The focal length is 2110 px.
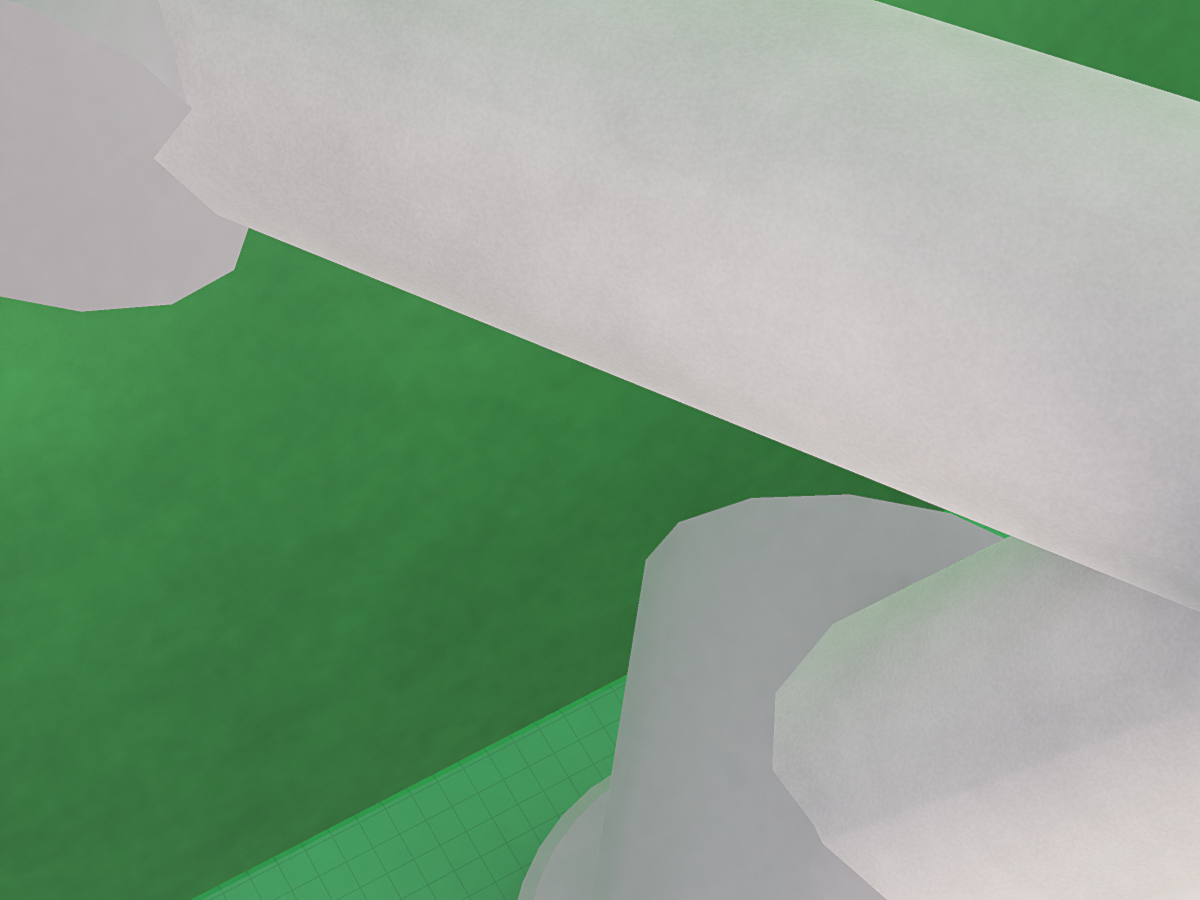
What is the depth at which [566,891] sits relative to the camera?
54.0 centimetres

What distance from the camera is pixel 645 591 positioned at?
1.493 feet

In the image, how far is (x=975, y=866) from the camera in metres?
0.364

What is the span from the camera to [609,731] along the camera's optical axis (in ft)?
1.966

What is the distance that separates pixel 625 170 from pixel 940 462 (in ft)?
0.208

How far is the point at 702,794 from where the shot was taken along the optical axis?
40.2 cm

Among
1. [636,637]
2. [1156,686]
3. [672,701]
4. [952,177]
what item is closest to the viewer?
[952,177]

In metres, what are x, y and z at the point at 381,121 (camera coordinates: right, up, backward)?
(-0.034, 0.052, -0.333)

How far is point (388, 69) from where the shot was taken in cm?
33.0

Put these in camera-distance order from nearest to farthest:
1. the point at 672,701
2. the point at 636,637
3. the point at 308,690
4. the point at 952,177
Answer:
the point at 952,177 → the point at 672,701 → the point at 636,637 → the point at 308,690

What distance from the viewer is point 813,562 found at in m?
0.419

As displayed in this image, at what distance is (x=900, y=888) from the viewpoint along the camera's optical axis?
0.380m

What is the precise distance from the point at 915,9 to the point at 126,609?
39.3 centimetres

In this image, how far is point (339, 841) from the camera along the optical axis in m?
0.576

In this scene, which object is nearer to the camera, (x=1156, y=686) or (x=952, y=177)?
(x=952, y=177)

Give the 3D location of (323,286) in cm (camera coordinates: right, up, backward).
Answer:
(-9.6, 5.7, -73.7)

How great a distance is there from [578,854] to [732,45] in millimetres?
283

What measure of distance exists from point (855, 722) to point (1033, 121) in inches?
4.92

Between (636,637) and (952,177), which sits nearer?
(952,177)

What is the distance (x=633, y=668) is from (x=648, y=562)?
2.6 centimetres

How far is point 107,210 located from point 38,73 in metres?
0.037

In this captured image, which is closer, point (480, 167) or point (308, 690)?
point (480, 167)

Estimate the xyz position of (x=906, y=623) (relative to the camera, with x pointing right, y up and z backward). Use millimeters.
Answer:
(55, -31, -378)
